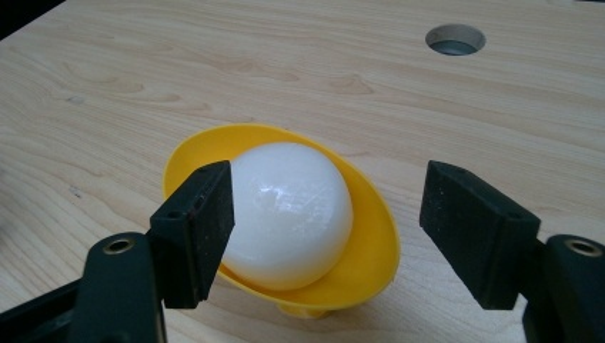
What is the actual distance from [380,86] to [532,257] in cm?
21.0

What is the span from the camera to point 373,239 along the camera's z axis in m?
0.133

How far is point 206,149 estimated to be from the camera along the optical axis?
17.5cm

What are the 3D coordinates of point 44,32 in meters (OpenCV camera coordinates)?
(-0.344, -0.186, 0.413)

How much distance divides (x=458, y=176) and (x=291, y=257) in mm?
69

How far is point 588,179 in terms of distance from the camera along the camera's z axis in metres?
0.184

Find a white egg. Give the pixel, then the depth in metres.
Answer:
[293, 215], 0.128 metres

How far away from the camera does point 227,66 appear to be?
1.005 feet

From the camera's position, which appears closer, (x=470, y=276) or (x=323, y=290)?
(x=470, y=276)

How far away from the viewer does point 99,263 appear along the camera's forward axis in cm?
6.1

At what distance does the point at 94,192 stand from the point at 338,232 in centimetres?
20.3

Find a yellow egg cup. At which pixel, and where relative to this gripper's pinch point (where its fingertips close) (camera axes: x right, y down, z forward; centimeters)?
(364, 250), offset (1.8, 2.8, 2.2)

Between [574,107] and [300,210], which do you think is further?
[574,107]

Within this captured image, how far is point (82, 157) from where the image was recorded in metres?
0.261

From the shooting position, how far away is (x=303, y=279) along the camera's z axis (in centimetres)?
12.8

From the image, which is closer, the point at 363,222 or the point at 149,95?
the point at 363,222

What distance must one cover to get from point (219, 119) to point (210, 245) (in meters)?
0.199

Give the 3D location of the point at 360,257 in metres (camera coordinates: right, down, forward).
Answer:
(0.025, 0.038, 0.135)

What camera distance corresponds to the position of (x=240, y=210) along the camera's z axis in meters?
0.132
